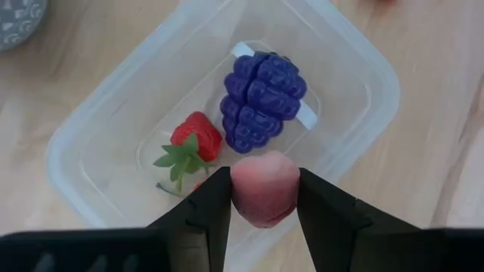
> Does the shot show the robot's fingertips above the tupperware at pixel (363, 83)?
No.
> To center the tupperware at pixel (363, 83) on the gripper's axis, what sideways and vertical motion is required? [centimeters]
Right: 7.9 centimeters, up: 3.2 centimeters.
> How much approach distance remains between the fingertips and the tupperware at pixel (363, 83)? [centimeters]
Approximately 9.0 centimeters.
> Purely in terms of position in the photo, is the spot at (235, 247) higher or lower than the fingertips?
Lower.
